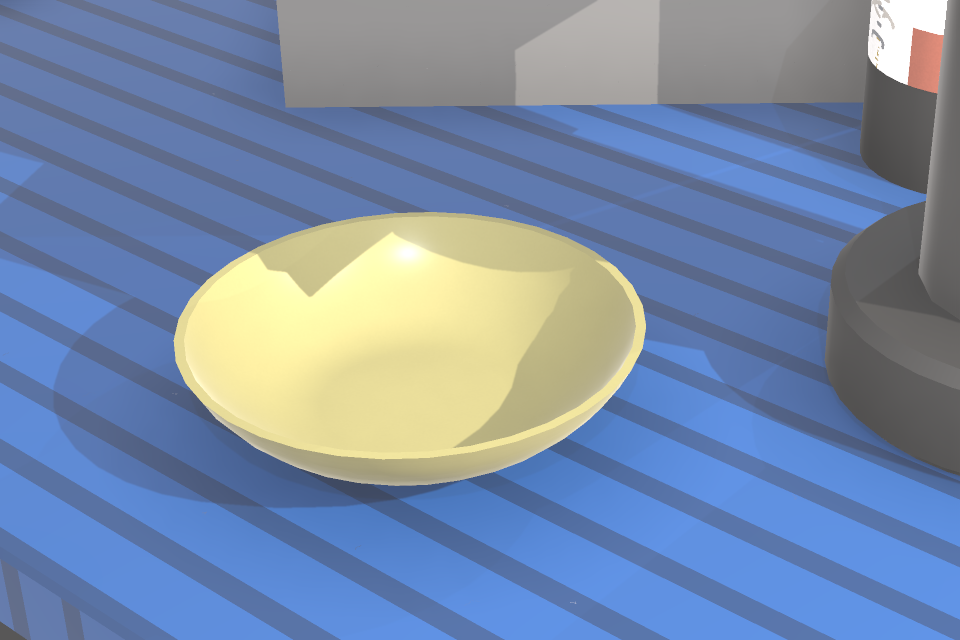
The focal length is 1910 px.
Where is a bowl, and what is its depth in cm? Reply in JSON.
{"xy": [410, 345], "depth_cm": 60.6}
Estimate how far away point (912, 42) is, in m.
0.670
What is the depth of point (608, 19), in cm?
74.7
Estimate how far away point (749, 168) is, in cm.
71.4
